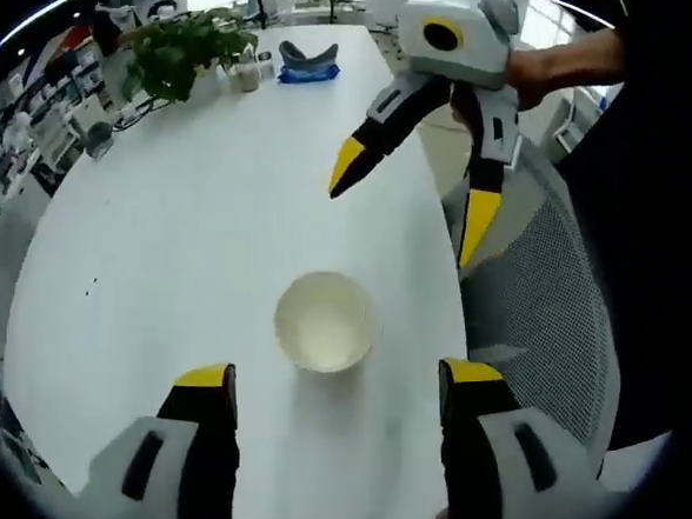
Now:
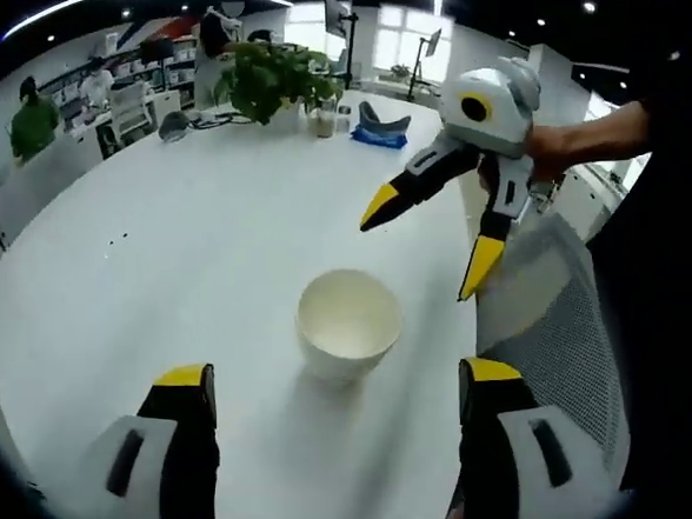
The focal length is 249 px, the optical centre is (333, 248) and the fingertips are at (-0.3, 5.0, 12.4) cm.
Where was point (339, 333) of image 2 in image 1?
[325, 343]
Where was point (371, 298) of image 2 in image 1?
[345, 299]
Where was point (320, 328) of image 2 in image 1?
[302, 344]
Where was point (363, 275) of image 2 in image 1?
[333, 275]
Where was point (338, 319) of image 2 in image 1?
[317, 331]
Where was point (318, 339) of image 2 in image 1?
[307, 356]
